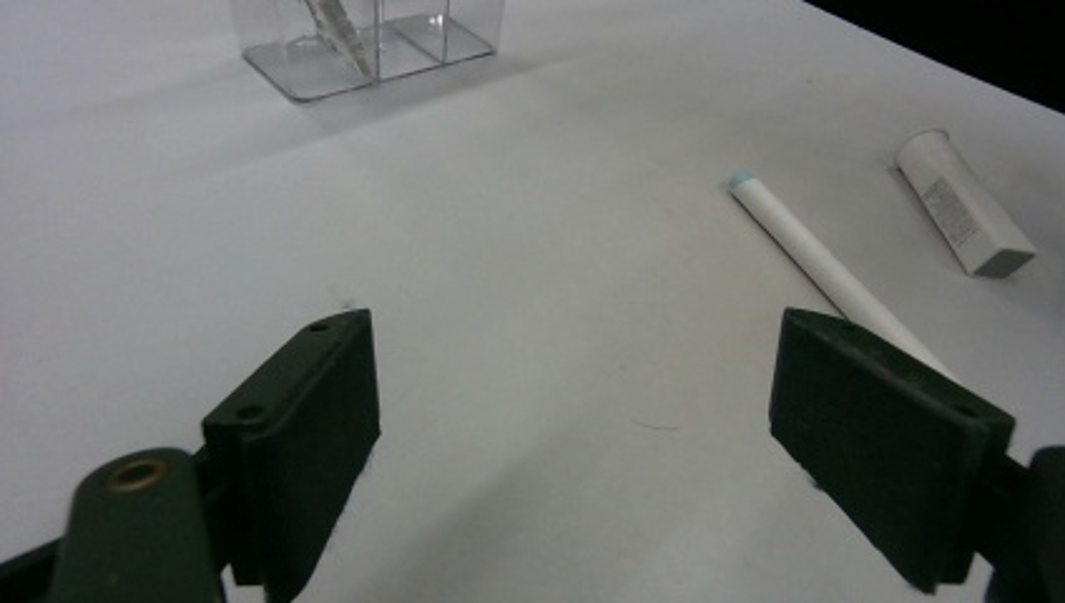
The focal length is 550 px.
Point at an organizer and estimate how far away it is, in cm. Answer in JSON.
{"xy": [327, 46], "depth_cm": 24.0}
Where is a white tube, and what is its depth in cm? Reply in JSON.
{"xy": [845, 300], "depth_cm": 21.3}
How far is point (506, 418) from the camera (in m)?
0.162
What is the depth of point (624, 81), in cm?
32.3
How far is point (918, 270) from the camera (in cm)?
24.7
